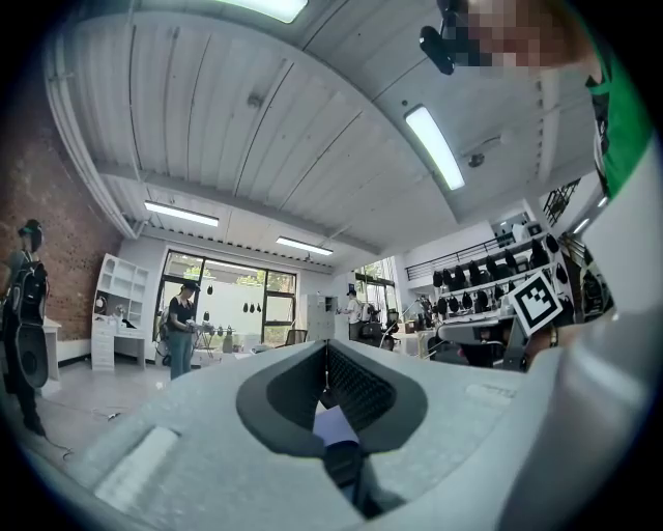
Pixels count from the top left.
Seen from the camera, of the point at <206, 162> and the point at <188, 247> the further one is the point at <188, 247>.
By my estimate, the point at <257, 342> is 3.47m from the camera.
Given the point at <401, 232> and the point at <346, 258>, the farther one from the lens is the point at <346, 258>.
From the lens, the point at <184, 245> is about 2.95m away.
The distance from the camera to the point at <283, 168> is 1.72m.
